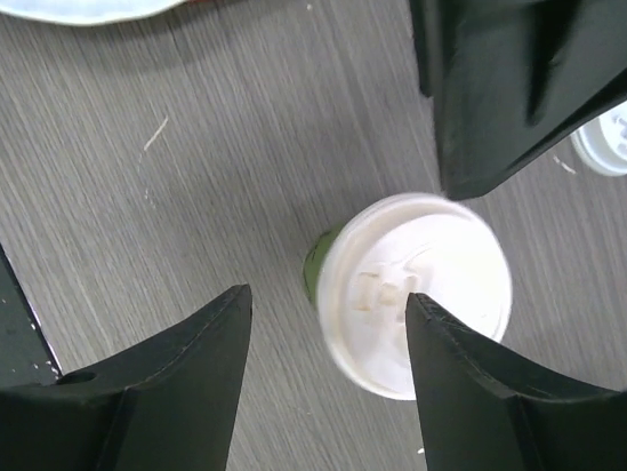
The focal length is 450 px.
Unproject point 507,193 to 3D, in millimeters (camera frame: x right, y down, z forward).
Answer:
(143, -31, 324)

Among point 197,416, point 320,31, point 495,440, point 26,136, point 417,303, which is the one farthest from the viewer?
point 320,31

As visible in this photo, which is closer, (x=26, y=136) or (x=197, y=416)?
(x=197, y=416)

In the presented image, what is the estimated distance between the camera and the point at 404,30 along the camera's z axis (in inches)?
11.89

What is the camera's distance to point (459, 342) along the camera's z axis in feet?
0.313

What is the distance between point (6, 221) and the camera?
10.08 inches

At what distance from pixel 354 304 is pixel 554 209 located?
0.776 feet

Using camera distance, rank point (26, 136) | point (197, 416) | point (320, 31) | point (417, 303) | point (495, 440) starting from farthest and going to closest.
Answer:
point (320, 31)
point (26, 136)
point (417, 303)
point (197, 416)
point (495, 440)

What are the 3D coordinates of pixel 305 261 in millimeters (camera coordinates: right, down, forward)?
(-5, 17, 293)

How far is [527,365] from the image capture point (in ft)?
0.272

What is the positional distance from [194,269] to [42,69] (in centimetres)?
13.9

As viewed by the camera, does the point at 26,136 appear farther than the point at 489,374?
Yes

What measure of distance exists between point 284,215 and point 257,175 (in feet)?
0.100

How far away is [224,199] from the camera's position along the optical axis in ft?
0.921

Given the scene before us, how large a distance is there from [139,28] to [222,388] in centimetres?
23.5

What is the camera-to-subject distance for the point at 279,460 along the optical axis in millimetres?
294

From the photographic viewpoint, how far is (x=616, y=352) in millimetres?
352

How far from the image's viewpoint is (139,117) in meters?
0.269

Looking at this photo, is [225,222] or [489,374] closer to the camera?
[489,374]

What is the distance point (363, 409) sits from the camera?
0.305m

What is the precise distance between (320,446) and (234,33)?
273 mm

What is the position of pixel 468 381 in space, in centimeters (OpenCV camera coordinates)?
(2.8, 2.6, 7.9)
